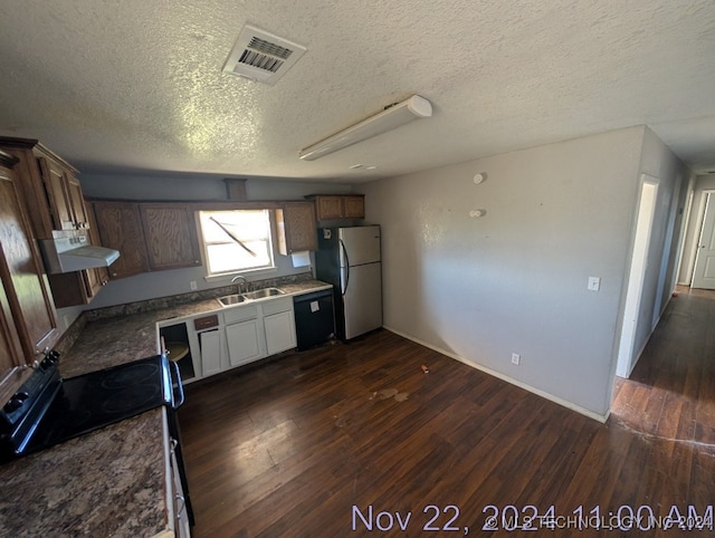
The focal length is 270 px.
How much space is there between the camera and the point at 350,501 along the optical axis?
5.84 feet

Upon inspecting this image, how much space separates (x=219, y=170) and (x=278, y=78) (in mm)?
2138

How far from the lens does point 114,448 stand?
1186mm

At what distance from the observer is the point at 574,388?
2.47 meters

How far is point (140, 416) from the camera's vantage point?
1.39 meters

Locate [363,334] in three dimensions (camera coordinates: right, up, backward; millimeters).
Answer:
(96, -1025, -4266)

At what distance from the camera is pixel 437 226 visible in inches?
134

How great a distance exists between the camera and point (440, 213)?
132 inches

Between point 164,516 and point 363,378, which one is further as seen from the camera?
point 363,378

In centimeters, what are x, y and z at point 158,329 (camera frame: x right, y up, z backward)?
(-192, -59, -262)

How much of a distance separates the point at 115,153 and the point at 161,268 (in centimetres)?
135

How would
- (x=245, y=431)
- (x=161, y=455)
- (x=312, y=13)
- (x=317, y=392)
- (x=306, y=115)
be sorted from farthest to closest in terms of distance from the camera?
(x=317, y=392)
(x=245, y=431)
(x=306, y=115)
(x=161, y=455)
(x=312, y=13)

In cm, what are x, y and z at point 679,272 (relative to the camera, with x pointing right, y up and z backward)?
(725, -9, -612)

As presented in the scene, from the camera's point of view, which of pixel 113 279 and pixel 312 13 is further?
pixel 113 279

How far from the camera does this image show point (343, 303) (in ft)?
12.9

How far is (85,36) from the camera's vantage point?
0.79 m

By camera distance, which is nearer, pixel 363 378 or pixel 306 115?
pixel 306 115

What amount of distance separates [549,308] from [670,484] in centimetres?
132

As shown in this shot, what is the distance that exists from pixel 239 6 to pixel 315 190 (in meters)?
3.63

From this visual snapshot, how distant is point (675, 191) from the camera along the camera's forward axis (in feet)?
10.9

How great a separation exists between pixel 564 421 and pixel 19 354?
3.55 meters

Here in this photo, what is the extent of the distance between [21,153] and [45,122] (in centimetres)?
25

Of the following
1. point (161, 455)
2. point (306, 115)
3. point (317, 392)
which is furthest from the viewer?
point (317, 392)
